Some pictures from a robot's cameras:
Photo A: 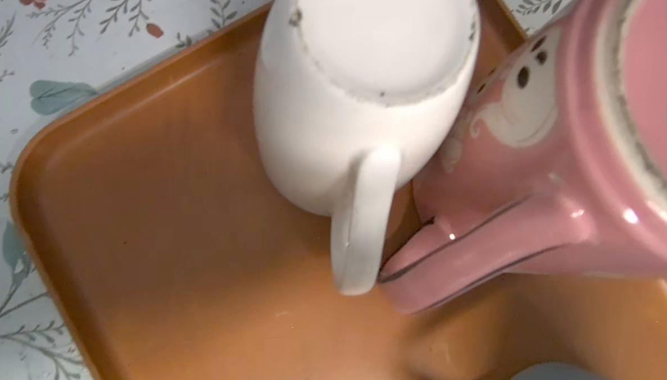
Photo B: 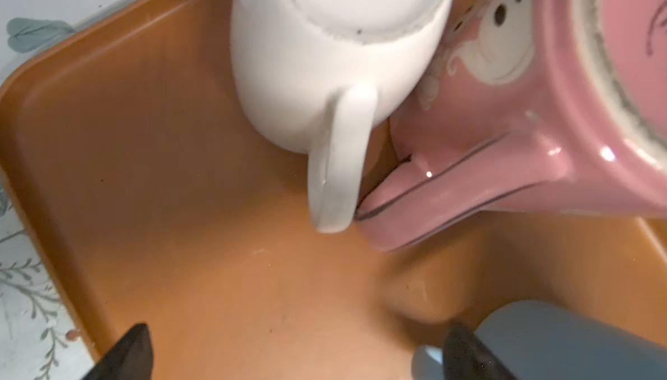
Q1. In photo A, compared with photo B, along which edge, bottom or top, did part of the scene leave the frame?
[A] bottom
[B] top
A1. A

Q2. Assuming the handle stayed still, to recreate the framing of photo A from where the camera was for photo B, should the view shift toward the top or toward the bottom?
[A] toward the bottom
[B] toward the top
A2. B

